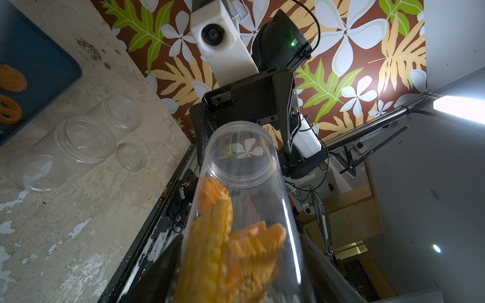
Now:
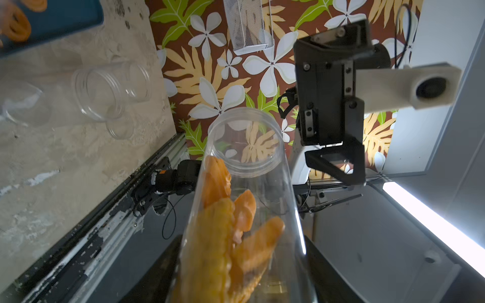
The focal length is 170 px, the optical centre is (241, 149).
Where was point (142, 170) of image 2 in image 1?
[170, 189]
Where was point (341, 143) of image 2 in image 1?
moved
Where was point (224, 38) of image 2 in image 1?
hidden
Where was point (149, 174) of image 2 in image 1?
[177, 191]
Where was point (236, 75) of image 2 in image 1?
hidden
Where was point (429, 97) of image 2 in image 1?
moved
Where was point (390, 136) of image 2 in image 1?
[423, 44]
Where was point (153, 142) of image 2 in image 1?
[171, 160]
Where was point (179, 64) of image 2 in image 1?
[169, 79]
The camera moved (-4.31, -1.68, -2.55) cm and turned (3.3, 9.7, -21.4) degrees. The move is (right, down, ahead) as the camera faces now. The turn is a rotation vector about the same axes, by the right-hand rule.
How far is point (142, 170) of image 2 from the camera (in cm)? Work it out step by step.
Same point in image 1: (170, 189)
Lens distortion: small
With the camera's turn undone = (170, 189) rotated by (-3.3, -9.7, 21.4) degrees = (120, 166)
Parallax in x = 120 - 142 = -22 px
Pixels from centre = 120 - 241 = -121 px
Depth = (focal length * move right - pixels from centre * move ahead) / parallax = (170 * (-4.31) - (-121) * (-2.55)) / (-22) = (-732.7 - 308.55) / (-22) = -1041.25 / (-22) = 47.3 cm
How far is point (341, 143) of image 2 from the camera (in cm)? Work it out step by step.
Same point in image 1: it moved, so can't triangulate
Estimated depth ~ 21.8 cm
